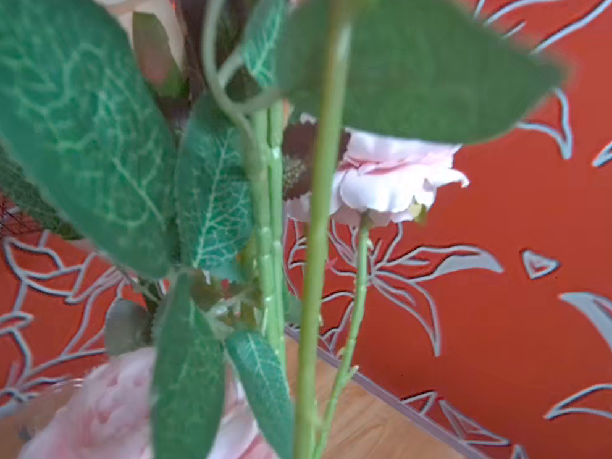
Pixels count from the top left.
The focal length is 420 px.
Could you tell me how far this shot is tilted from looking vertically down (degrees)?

70

